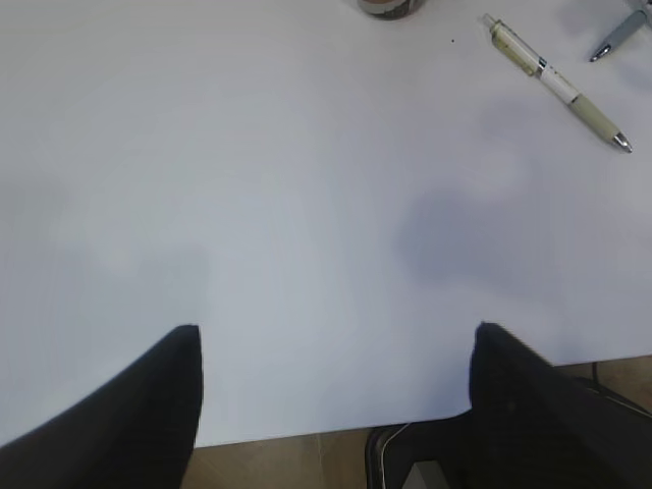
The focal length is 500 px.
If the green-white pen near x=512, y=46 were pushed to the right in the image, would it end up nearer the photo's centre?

no

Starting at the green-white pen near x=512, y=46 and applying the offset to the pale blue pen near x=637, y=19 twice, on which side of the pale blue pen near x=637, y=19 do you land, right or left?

right

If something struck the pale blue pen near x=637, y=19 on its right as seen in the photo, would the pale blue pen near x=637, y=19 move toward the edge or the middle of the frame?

the middle

